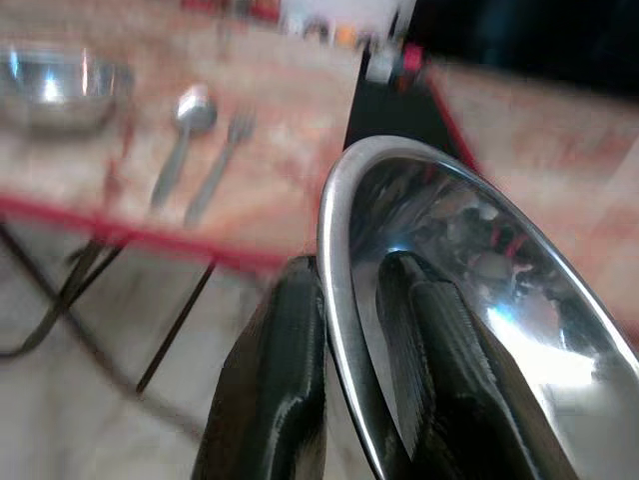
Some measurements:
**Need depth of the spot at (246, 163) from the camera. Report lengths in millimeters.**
Roughly 328 millimeters from the viewpoint.

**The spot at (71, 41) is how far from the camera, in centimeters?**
I'd say 51.8 centimeters.

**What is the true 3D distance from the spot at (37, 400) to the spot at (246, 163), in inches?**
It comes to 34.6 inches.

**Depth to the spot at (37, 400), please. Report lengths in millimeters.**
871 millimeters or so.

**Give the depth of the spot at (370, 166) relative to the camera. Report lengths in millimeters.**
Close to 124 millimeters.

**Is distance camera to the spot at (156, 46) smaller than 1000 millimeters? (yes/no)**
yes

